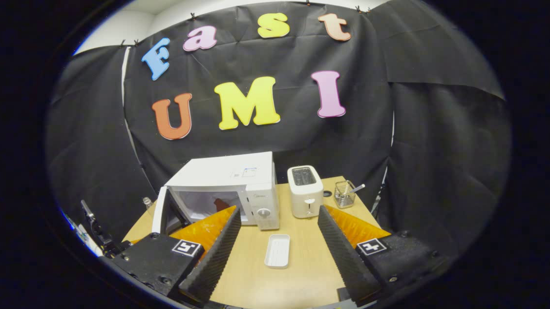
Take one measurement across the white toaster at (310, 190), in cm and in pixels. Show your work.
Physical size ≈ 12.3 cm
Endpoints: (290, 193), (323, 189)
Size in the image = √((323 − 290)² + (193 − 189)²) = 33 px
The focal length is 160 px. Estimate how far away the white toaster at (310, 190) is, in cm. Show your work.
Depth = focal length × physical size / size in the image = 160 × 12.3 / 33 = 59.6 cm
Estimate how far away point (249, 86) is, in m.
0.820
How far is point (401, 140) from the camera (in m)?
0.746
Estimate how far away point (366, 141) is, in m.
0.882
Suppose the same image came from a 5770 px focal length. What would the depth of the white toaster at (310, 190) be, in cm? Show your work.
Depth = focal length × physical size / size in the image = 5770 × 12.3 / 33 = 2150.6 cm
